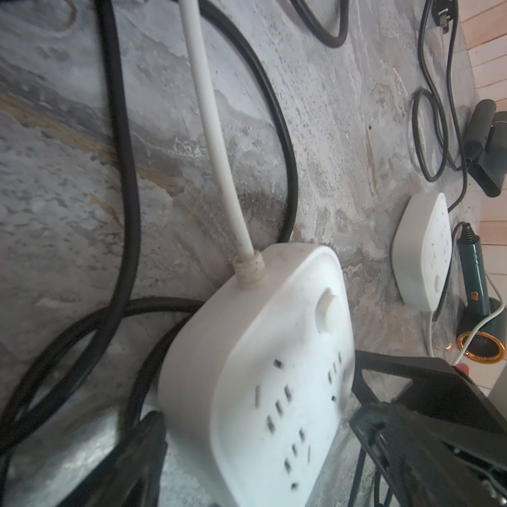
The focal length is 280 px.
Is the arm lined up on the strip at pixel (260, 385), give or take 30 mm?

Yes.

